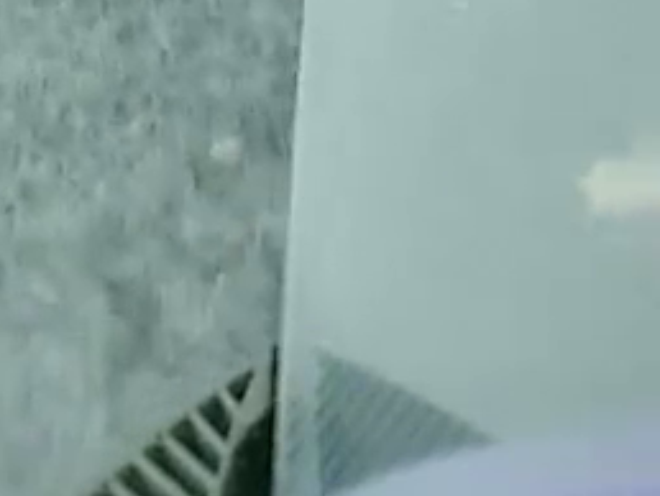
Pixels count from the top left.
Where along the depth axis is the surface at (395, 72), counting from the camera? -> around 21.7 cm
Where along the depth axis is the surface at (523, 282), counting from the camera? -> around 21.2 cm
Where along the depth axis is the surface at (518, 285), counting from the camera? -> around 21.2 cm
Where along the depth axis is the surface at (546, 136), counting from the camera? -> around 21.3 cm
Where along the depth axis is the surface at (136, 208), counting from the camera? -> around 23.7 cm
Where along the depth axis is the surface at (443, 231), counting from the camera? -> around 21.4 cm
